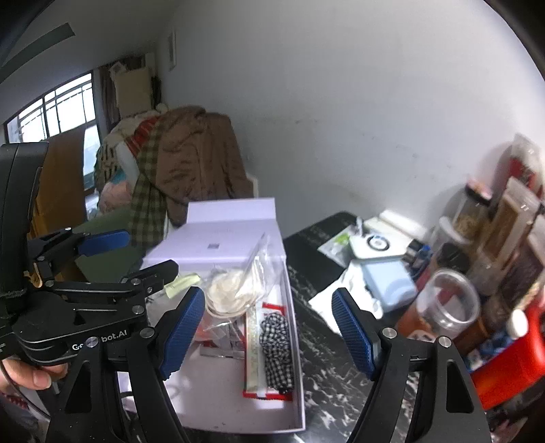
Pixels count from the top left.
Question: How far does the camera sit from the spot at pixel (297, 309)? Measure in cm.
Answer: 28.8 cm

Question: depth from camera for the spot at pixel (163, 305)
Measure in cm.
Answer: 21.1 cm

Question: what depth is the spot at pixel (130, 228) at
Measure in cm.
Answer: 60.1 cm

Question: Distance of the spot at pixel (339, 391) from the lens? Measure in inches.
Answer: 7.4 in

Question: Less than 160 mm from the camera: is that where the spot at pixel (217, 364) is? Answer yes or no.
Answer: No

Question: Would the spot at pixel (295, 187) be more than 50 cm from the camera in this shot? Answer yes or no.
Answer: Yes

